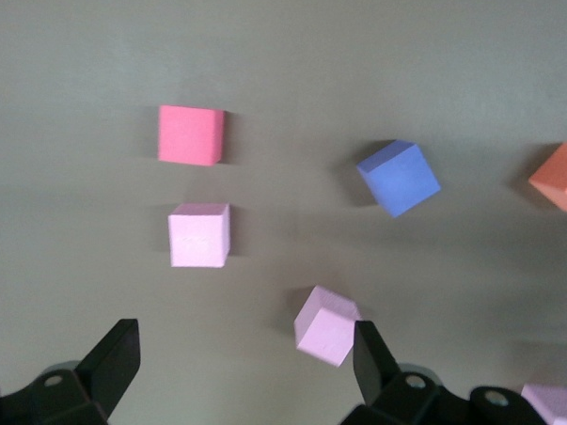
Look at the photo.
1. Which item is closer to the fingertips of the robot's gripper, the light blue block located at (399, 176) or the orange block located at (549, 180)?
The light blue block
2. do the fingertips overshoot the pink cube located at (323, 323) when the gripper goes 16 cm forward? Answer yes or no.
No
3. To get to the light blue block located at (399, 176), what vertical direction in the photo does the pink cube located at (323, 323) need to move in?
Up
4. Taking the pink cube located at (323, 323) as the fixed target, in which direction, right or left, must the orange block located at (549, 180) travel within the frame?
Left
